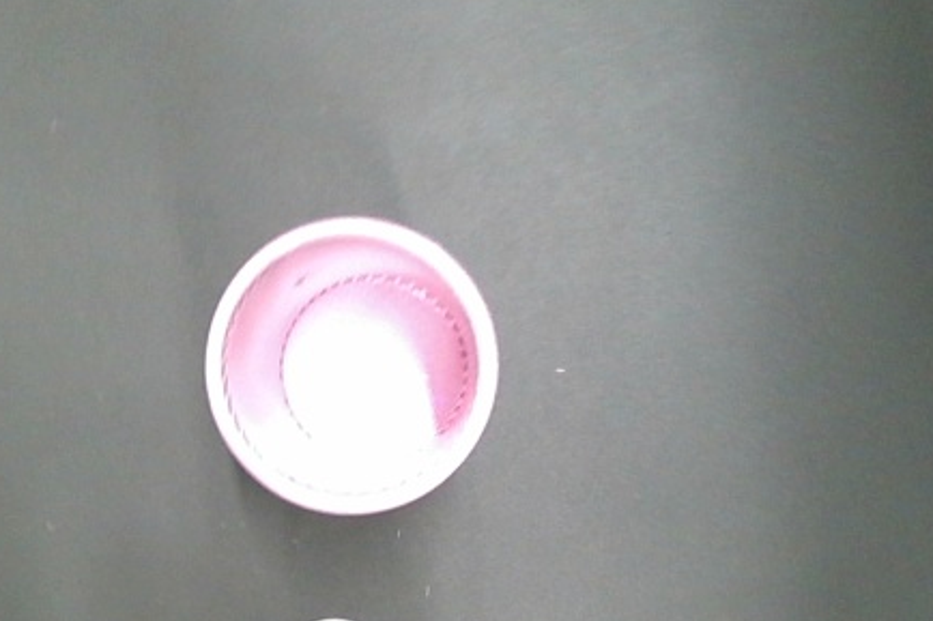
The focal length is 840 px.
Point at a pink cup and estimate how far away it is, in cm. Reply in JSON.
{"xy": [351, 347], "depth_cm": 34.9}
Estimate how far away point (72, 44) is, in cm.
35.2
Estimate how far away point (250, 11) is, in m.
0.347
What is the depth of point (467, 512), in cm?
35.1
